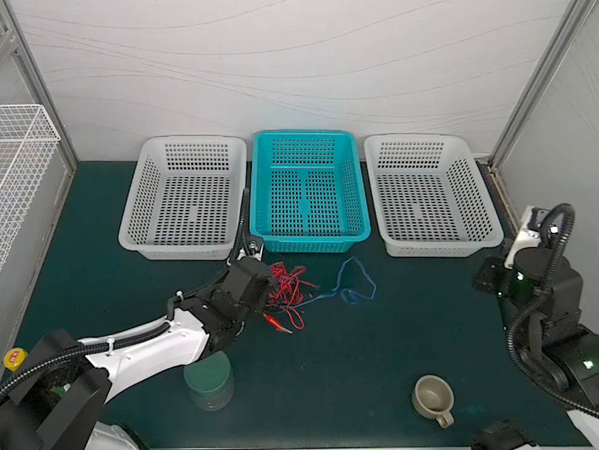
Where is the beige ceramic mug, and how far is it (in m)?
(433, 396), 0.841 m
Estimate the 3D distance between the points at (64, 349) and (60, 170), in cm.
90.4
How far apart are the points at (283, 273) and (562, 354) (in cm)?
51.4
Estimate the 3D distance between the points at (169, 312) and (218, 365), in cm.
22.8
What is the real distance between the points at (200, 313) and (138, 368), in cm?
14.5
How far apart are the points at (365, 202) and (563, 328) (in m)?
0.543
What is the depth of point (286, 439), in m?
0.791
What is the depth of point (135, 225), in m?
1.019
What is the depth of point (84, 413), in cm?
42.5
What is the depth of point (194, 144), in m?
1.173
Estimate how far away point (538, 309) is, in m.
0.514
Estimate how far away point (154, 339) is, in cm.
53.9
